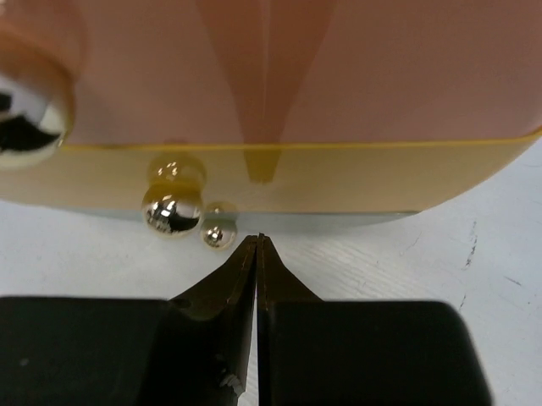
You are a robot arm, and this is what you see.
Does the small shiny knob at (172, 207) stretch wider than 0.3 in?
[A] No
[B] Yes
B
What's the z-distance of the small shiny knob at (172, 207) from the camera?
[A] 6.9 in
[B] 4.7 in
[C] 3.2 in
B
